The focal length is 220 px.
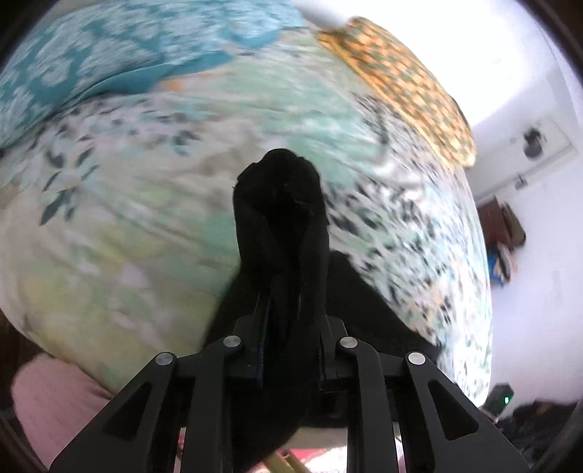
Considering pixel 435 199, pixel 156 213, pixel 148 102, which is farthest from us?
pixel 435 199

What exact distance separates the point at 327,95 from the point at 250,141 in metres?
0.376

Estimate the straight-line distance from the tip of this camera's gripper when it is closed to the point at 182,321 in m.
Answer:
0.156

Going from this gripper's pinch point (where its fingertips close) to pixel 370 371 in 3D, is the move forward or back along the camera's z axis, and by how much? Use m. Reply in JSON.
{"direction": "back", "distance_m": 0.072}

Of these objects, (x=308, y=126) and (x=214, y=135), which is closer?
(x=214, y=135)

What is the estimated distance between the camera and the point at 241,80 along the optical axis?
0.412 meters

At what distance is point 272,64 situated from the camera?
49.9cm

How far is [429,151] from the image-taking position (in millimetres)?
857

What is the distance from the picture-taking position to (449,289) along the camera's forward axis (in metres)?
0.527

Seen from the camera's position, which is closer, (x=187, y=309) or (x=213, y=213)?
(x=187, y=309)

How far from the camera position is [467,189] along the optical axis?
1041 millimetres

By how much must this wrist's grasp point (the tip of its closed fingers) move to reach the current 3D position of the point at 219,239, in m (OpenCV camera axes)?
(-0.088, -0.036, 0.146)

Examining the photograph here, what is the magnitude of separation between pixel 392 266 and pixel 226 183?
35.7 cm

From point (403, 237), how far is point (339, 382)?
1.655 feet

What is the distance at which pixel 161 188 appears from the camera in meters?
0.259

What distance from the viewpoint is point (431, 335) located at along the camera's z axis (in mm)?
414

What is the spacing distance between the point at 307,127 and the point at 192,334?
451 mm

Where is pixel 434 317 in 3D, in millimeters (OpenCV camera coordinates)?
(356, 188, 443)

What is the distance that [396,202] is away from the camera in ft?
1.720

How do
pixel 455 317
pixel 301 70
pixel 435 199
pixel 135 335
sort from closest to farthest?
pixel 135 335, pixel 455 317, pixel 301 70, pixel 435 199

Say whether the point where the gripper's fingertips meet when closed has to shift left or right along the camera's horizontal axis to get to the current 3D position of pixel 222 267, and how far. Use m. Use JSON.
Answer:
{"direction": "left", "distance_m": 0.081}

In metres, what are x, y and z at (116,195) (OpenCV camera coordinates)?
(-0.222, -0.059, 0.222)

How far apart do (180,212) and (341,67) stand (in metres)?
0.971

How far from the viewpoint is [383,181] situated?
52.5 centimetres

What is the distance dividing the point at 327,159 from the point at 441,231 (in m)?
0.473

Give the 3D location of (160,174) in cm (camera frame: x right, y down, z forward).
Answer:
(-17.8, -9.2, 26.4)

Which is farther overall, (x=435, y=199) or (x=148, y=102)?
(x=435, y=199)
